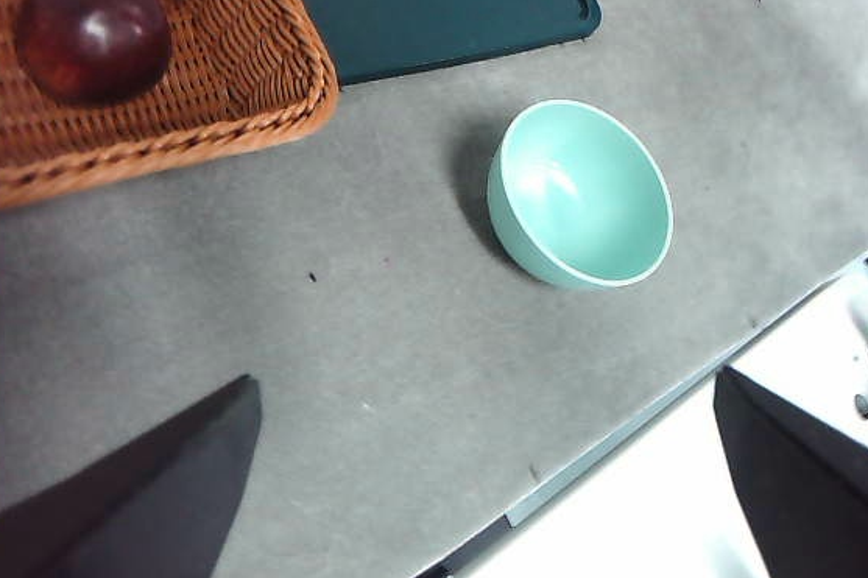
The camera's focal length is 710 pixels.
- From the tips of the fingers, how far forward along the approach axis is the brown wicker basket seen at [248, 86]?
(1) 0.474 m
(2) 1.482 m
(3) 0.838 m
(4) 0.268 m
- (4) 0.268 m
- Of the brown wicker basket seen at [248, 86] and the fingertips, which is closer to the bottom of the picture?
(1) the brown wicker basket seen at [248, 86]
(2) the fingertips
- (2) the fingertips
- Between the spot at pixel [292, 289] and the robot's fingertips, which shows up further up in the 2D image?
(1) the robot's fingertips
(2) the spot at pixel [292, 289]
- (2) the spot at pixel [292, 289]
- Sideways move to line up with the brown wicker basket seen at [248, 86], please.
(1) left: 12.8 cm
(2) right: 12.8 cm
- (1) left: 12.8 cm
